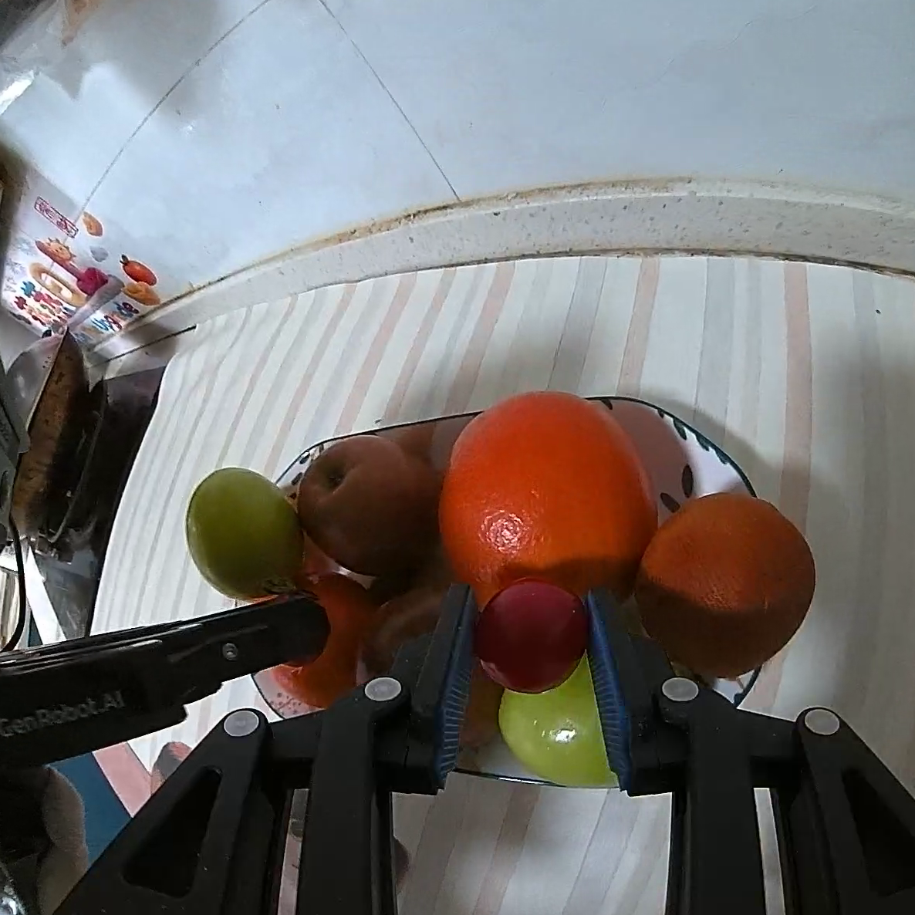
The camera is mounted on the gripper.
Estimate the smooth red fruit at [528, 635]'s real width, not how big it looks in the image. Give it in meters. ~0.027 meters
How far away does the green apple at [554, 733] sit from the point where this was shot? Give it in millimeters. ~127 millimeters
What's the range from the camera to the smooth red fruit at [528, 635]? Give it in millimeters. ~109 millimeters
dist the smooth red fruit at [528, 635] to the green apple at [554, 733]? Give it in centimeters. ~4.4 centimeters
